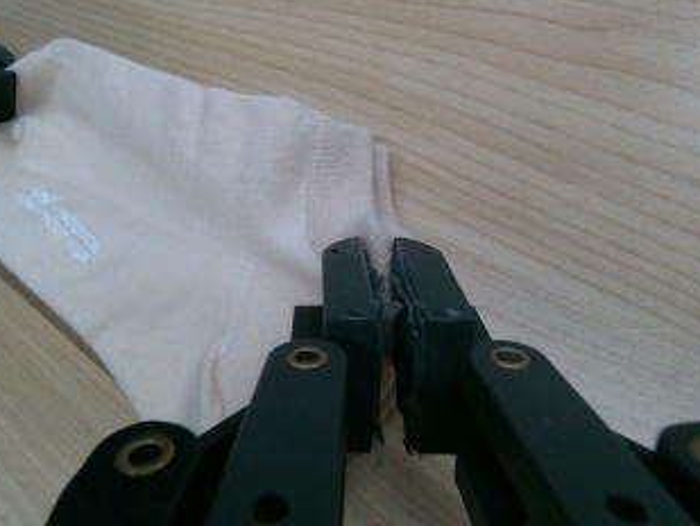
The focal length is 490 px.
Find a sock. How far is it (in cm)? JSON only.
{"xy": [155, 255], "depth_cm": 13.9}
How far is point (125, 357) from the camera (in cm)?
11.6
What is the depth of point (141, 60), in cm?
19.8
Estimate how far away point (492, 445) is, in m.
0.062
